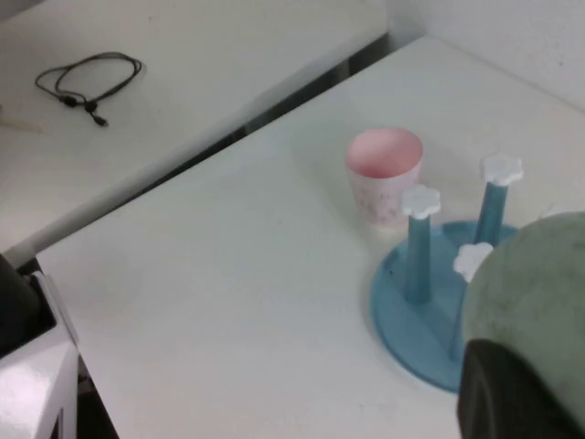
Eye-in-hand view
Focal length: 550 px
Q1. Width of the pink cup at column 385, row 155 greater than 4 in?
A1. no

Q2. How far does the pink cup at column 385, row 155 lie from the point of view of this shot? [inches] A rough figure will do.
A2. 23

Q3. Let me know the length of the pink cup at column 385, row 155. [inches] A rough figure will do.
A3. 4

